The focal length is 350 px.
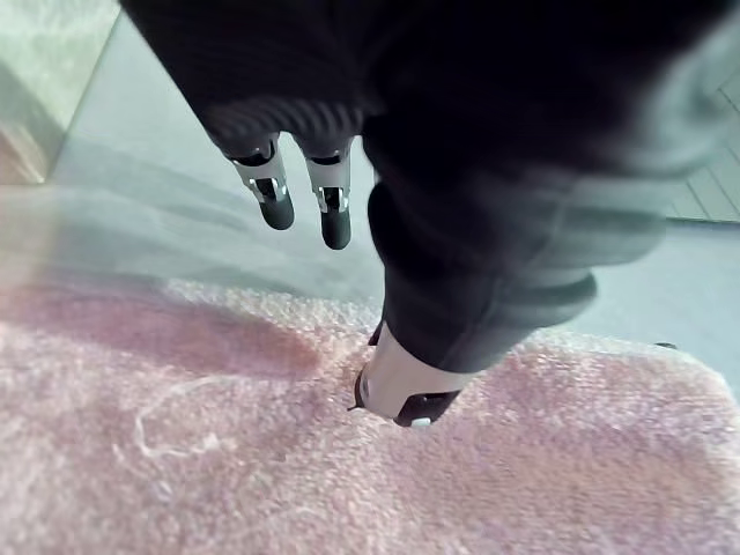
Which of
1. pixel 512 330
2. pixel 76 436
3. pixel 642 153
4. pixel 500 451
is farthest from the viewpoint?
pixel 500 451

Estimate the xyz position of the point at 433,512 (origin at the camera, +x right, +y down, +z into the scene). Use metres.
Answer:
(0.015, 0.064, 0.101)

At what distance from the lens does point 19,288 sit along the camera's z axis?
0.337 feet

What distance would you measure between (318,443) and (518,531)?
0.211 ft

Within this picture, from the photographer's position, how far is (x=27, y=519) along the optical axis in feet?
0.263

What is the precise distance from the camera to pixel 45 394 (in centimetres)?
9.2

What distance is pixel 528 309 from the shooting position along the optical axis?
6.4 centimetres

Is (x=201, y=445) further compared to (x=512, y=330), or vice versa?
(x=201, y=445)

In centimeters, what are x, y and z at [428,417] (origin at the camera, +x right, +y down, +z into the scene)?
(1.3, 3.4, 9.4)

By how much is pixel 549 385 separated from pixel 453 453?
0.045 meters

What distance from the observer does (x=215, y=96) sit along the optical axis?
0.083 meters

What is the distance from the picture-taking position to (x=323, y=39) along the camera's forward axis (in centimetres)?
6.2

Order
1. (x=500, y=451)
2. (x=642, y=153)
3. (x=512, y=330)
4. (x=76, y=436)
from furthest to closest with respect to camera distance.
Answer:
(x=500, y=451) → (x=76, y=436) → (x=512, y=330) → (x=642, y=153)

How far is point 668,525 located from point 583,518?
0.032m

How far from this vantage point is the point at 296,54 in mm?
68

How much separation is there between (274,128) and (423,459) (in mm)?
104

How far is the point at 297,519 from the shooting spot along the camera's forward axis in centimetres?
9.3

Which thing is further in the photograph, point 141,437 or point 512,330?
point 141,437

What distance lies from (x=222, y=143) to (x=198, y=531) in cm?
10.2

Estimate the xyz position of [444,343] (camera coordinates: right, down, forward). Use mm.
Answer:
(13, 11, 69)

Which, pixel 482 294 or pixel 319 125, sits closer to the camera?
pixel 482 294

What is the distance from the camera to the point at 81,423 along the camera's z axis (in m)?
0.091

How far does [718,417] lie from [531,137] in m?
0.156
